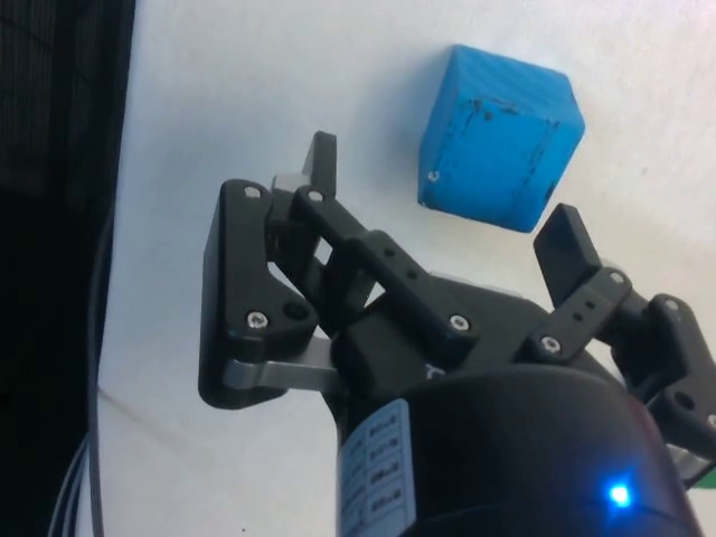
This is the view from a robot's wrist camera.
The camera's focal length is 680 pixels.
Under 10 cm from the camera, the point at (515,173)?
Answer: No.
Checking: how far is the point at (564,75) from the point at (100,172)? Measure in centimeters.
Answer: 112.1 cm.
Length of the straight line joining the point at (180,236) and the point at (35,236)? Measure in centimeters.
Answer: 109.4 cm.
